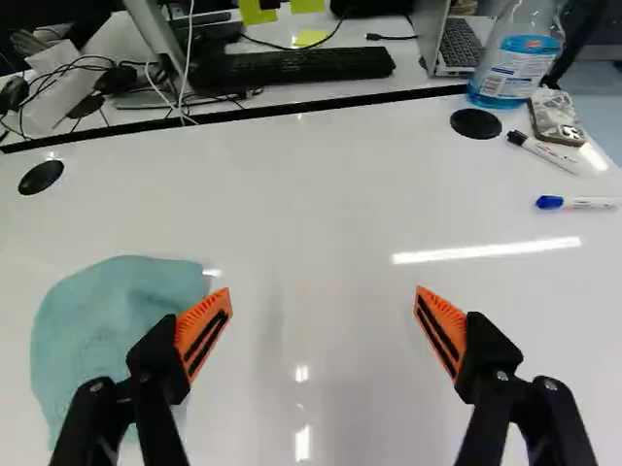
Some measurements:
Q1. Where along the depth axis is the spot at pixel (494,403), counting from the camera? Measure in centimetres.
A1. Around 9.3 cm.

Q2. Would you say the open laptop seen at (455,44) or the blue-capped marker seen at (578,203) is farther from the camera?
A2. The open laptop.

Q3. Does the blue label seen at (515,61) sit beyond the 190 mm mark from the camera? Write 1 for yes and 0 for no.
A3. 1

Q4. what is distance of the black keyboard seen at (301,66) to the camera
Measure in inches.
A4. About 19.2 in from the camera.

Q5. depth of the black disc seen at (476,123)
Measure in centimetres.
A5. Estimated at 41.7 cm.

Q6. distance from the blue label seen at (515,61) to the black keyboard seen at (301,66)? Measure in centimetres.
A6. approx 38.5 cm

